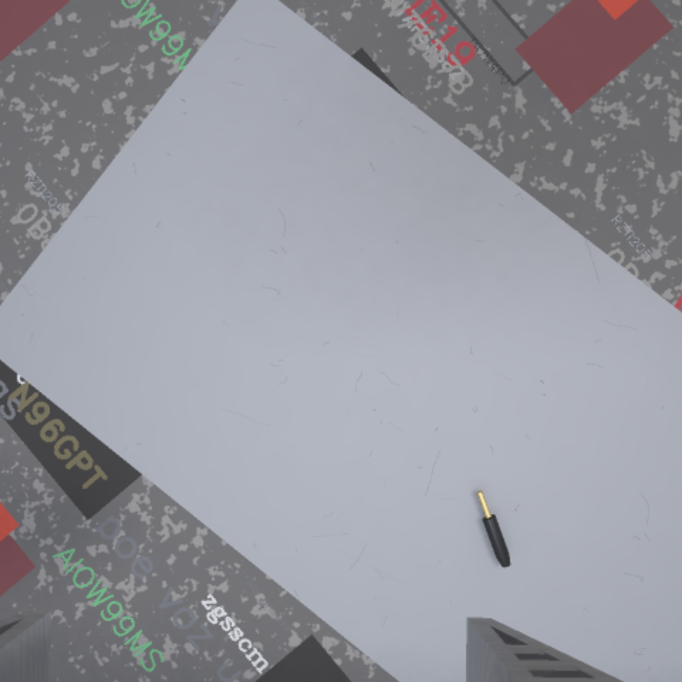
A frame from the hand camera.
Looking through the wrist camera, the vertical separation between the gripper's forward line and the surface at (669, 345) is 0.06 m up.
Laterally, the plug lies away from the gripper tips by 0.13 m to the right.
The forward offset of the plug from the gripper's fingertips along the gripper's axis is 0.28 m.
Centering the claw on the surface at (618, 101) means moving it 0.21 m to the right and 0.22 m up.
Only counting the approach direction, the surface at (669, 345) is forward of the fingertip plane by 0.29 m.
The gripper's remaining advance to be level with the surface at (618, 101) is 0.29 m.
